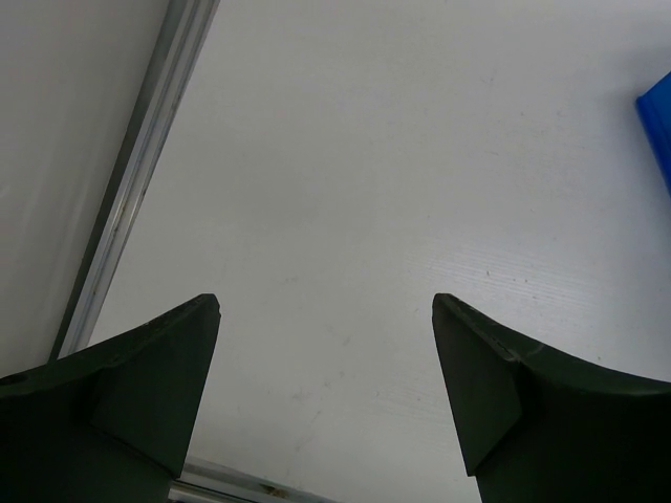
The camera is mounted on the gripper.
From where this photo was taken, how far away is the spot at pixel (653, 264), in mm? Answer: 461 mm
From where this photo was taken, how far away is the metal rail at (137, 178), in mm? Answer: 505 mm
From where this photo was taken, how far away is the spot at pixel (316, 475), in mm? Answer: 426 mm
